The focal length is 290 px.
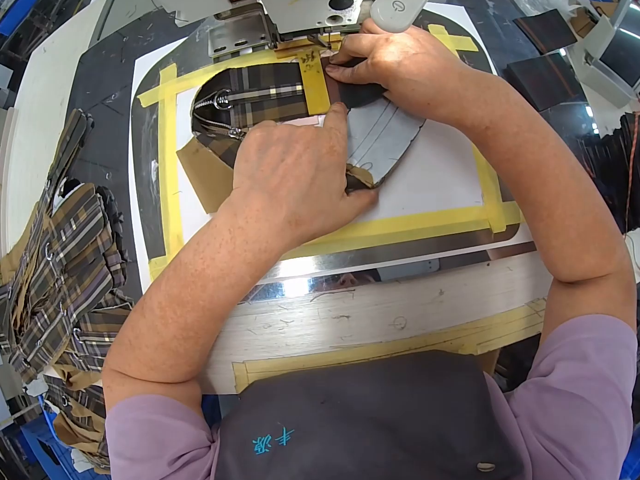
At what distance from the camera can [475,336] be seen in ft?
0.909

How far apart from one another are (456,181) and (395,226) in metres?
0.081

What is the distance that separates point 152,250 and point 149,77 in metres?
0.218

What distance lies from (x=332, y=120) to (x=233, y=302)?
16.4 centimetres

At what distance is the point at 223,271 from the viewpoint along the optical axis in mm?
192

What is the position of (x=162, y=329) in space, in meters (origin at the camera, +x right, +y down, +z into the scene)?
(-0.129, 0.071, 0.198)

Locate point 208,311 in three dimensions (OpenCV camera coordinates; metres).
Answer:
(-0.087, 0.055, 0.204)

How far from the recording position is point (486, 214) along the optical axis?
25.6cm

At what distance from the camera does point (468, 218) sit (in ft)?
0.843

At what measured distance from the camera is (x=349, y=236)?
0.259 metres

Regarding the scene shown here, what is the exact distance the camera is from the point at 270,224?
0.637 feet

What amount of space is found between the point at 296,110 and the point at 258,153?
95 millimetres

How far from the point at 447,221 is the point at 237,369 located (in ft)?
0.893

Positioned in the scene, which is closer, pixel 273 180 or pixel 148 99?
pixel 273 180

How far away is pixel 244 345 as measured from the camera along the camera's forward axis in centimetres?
28.5

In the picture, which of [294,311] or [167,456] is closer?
[167,456]

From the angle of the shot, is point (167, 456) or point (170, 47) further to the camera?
point (170, 47)

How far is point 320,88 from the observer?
25.8 cm

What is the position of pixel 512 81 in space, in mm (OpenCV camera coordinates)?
(239, -201, 252)

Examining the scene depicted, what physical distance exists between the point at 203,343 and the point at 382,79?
0.273 m

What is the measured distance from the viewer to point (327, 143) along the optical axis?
0.196 m
